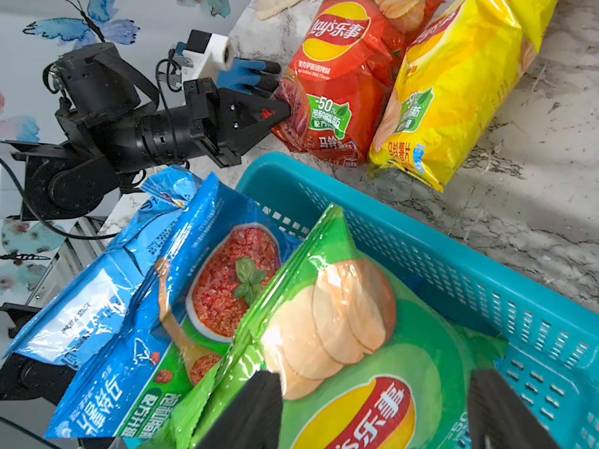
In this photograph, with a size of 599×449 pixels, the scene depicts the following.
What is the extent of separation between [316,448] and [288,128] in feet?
0.997

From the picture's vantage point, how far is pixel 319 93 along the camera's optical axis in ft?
1.195

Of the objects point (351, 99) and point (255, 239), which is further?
point (351, 99)

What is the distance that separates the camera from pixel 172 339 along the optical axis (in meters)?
0.216

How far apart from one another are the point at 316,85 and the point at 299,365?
27.8cm

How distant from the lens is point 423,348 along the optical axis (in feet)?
0.573

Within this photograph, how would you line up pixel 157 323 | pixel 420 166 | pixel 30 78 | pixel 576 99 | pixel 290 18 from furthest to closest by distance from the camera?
pixel 30 78 > pixel 290 18 > pixel 576 99 > pixel 420 166 > pixel 157 323

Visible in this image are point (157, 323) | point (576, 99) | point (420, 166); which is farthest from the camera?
point (576, 99)

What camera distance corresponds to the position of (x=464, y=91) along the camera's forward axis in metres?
0.233

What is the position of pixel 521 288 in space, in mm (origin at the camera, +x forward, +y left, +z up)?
(195, -130, -35)

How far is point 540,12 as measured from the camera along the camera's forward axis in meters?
0.235

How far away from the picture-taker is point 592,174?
267mm

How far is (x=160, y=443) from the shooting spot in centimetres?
21.6

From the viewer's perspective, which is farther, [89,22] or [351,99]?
[89,22]

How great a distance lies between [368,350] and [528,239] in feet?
0.698

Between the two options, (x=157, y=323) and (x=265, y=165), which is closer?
(x=157, y=323)

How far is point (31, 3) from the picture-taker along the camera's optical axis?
0.545 metres

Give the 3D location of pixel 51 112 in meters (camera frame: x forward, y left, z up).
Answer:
(0.620, 0.371, 0.164)

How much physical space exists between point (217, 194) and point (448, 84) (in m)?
0.173

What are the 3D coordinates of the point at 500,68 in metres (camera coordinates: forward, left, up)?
(0.235, -0.147, 0.106)

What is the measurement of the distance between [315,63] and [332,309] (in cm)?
28.1

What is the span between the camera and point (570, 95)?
0.954 feet

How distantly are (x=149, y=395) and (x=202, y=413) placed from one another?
5.1 centimetres
